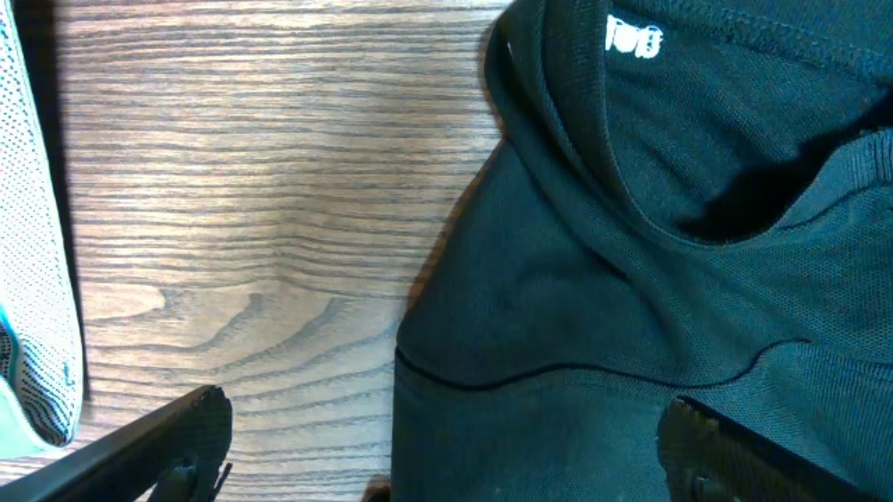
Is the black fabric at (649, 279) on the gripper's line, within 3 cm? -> no
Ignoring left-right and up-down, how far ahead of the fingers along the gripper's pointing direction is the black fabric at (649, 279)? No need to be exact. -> 0.06 m more.
